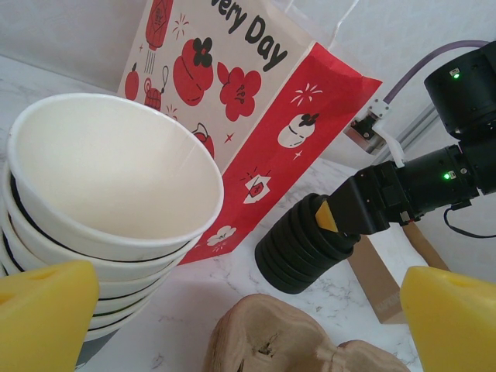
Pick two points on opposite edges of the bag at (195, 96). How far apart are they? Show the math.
True span ≈ 23.0 cm
Endpoints: (134, 42), (293, 183)
Span in pixels = sqrt((293 - 134)^2 + (183 - 42)^2) = 213 px
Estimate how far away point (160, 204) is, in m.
0.181
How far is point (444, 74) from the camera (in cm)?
27.8
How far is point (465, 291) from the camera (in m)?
0.073
